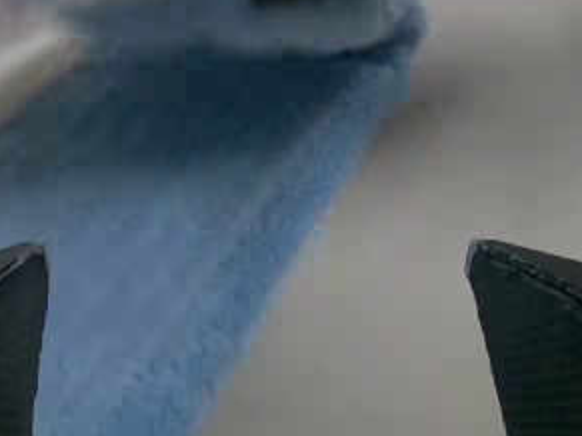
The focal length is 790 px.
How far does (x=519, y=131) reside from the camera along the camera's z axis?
23.9 cm

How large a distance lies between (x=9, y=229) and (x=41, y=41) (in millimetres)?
113

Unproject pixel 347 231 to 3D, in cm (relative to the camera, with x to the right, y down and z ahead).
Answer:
(1.4, 0.3, 21.1)

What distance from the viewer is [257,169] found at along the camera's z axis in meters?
0.23

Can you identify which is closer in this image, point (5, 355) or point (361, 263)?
point (5, 355)

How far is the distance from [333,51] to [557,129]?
0.08m

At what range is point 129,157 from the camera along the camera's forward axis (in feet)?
0.78

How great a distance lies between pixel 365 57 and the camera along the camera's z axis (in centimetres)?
27.1

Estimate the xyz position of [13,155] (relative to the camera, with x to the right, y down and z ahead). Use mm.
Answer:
(-89, -20, 244)

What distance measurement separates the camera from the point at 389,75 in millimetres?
263

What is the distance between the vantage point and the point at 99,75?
0.28m

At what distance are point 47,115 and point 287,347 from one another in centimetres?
12.9

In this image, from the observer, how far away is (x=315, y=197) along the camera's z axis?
221mm

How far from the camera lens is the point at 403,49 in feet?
0.90

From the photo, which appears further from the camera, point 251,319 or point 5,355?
point 251,319

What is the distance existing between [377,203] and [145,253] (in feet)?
0.21

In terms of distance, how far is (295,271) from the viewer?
7.92 inches

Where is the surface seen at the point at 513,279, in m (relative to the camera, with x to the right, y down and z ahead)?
(0.026, 0.007, 0.098)

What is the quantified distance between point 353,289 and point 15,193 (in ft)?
0.34

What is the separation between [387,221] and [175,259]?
5.7 cm
